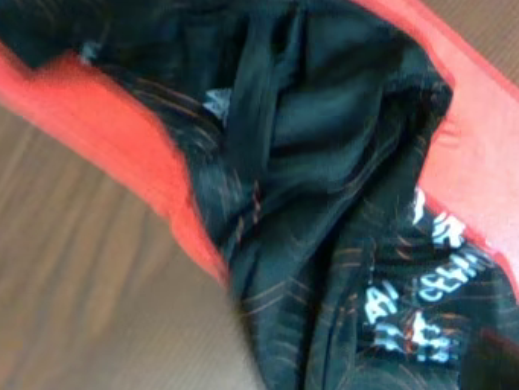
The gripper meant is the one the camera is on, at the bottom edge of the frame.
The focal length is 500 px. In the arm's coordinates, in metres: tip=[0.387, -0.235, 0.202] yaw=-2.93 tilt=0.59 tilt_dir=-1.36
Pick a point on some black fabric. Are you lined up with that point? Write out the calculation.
Black fabric: at (297, 95)
Where the gripper would land: (213, 303)
Gap right in the picture ≈ 0.049 m
Gap up in the picture ≈ 0.124 m
Picture right, in the arm's axes = (cos(yaw), sin(yaw)) = (cos(-2.93), sin(-2.93)) = (-0.978, -0.210)
Picture up, in the arm's axes = (-sin(yaw), cos(yaw)) = (0.210, -0.978)
Move = gap right · picture right + gap up · picture up = 0.049 · (-0.978, -0.210) + 0.124 · (0.210, -0.978) = (-0.022, -0.132) m
Goal = tip + move = (0.387, -0.235) + (-0.022, -0.132) = (0.365, -0.367) m
Length of the move = √((-0.022)² + (-0.132)²) = 0.134 m
Lined up (within 0.02 m)? 0.134 ≥ 0.02, so no
